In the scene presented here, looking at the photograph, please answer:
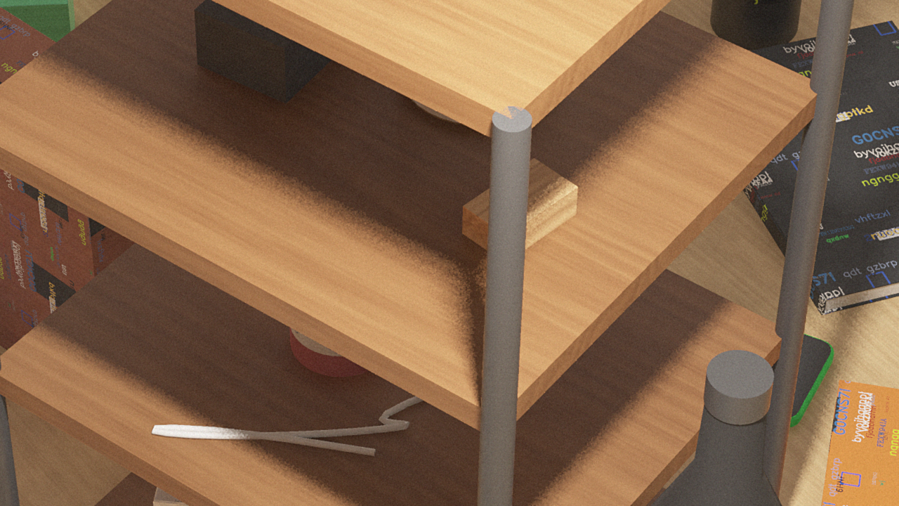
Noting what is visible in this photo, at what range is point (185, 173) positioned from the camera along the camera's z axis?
4.169 ft

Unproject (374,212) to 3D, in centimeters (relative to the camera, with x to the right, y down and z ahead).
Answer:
(-3.4, -1.8, 125.4)

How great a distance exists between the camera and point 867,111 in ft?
5.96

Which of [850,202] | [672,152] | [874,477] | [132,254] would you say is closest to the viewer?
[672,152]

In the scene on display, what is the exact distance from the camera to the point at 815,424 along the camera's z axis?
1635mm

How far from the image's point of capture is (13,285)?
5.294 feet

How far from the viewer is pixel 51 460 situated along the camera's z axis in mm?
1603

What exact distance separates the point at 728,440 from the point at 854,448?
35.8 centimetres

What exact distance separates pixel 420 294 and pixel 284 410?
0.645 feet

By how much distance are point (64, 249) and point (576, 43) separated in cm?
53.9

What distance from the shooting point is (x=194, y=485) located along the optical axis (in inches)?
53.28

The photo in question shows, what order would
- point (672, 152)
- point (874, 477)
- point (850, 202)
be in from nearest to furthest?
point (672, 152), point (874, 477), point (850, 202)

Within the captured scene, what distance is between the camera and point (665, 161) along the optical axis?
1.28m

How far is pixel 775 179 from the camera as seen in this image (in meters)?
1.77

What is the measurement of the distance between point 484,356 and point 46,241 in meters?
0.49

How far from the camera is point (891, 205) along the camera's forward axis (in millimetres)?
1752

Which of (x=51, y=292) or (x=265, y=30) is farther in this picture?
(x=51, y=292)

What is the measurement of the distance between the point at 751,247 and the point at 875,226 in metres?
0.08

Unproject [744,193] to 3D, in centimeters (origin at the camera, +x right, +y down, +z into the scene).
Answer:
(18.8, -3.8, 177.8)

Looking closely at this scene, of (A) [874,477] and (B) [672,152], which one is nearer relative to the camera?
(B) [672,152]

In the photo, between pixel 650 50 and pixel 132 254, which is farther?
pixel 132 254

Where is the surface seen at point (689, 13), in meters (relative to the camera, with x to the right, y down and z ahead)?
(0.164, -0.163, 1.908)

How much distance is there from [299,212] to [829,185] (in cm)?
59.7
